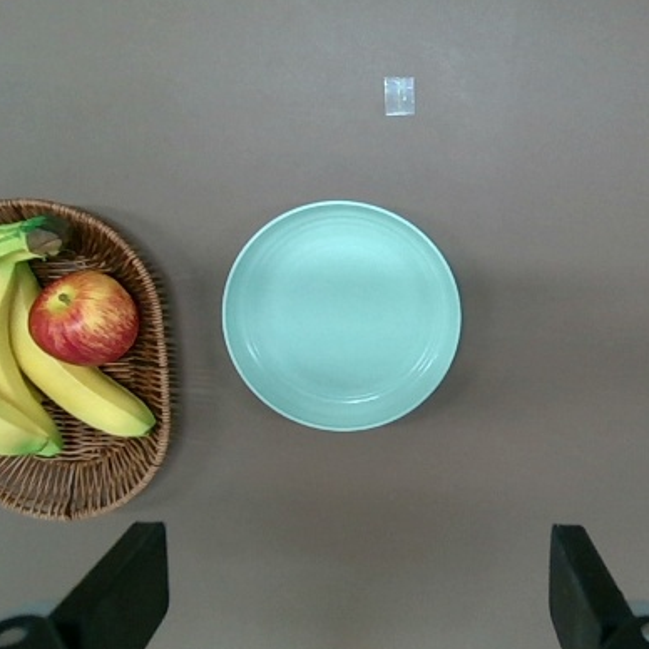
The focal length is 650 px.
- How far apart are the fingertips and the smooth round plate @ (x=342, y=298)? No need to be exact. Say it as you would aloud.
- Four hundred one millimetres
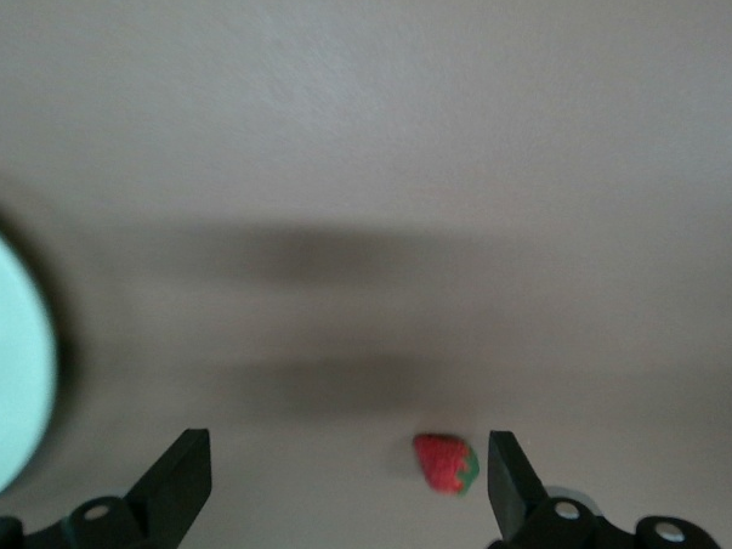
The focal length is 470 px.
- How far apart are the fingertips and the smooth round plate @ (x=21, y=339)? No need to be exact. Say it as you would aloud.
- One hundred eighty-four millimetres
